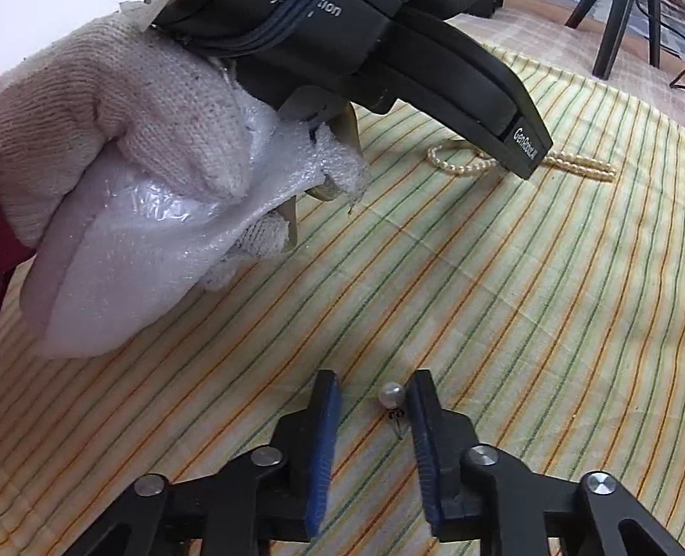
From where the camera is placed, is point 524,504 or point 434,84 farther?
point 434,84

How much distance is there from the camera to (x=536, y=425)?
0.116m

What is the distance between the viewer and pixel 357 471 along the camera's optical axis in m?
0.115

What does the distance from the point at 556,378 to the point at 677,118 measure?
29.4cm

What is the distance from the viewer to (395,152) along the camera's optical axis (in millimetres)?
197

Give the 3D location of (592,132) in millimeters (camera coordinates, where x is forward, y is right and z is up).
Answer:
(204, 161, 96)

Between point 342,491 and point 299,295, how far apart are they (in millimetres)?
76

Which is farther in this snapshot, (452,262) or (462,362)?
(452,262)

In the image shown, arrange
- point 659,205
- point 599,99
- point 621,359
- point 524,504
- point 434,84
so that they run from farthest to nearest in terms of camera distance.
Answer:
1. point 599,99
2. point 659,205
3. point 621,359
4. point 434,84
5. point 524,504

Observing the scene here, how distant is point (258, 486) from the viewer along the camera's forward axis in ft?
0.235

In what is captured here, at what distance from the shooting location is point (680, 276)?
0.458 ft

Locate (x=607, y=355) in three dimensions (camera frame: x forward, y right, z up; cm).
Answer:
(12.6, 10.3, -3.1)

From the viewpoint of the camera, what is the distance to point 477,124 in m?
0.096

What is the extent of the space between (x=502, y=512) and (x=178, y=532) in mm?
66

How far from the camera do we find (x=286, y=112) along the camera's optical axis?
4.13 inches

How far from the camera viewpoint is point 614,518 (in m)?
0.052

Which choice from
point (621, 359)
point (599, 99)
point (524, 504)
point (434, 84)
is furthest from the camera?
point (599, 99)

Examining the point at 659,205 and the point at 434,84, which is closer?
the point at 434,84

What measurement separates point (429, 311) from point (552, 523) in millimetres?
92

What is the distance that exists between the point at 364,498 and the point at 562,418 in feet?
0.243

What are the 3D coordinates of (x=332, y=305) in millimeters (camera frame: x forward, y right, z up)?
(150, -4, -11)

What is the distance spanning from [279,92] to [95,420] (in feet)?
0.462

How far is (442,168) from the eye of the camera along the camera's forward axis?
0.188 metres
